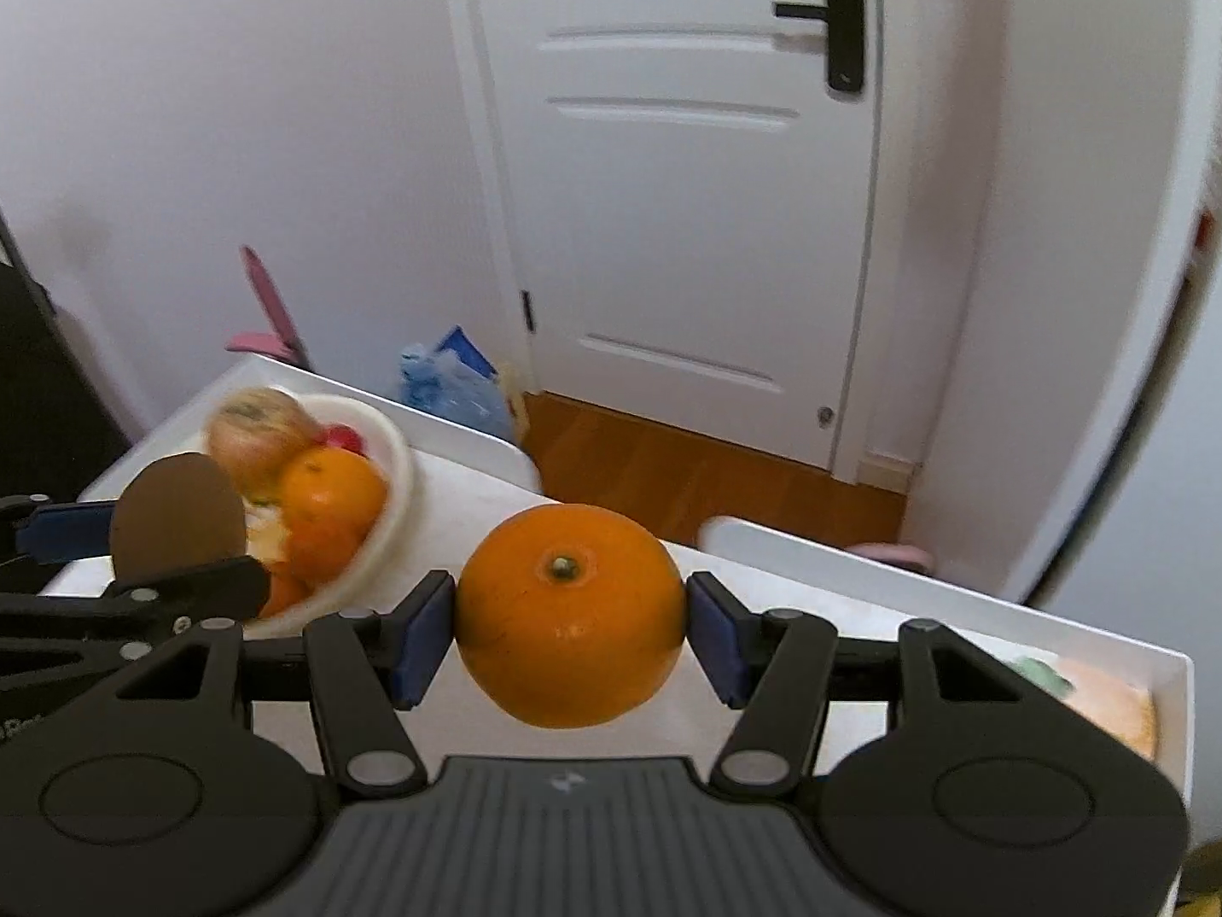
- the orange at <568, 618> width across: 5 centimeters
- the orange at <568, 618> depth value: 12 centimeters
